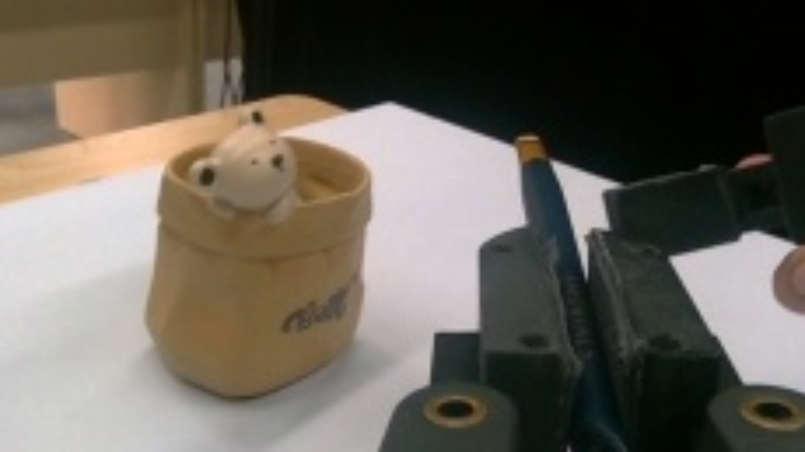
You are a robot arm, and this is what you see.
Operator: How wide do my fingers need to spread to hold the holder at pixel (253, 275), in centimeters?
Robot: 7.3
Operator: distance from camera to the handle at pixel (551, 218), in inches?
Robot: 5.1
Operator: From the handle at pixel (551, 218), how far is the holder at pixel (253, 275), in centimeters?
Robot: 16.1
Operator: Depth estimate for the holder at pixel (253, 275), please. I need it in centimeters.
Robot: 26.2
